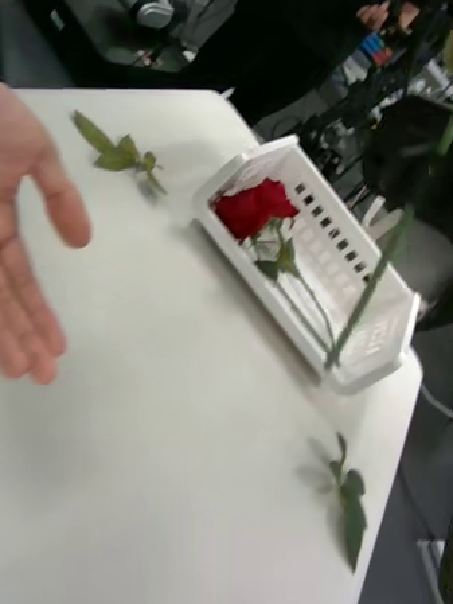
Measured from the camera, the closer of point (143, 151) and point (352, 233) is point (143, 151).
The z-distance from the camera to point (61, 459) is 445 mm.
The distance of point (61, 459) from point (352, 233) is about 658 mm.
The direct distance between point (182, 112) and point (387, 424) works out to 645 mm.
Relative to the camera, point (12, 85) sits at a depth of 1923 mm.
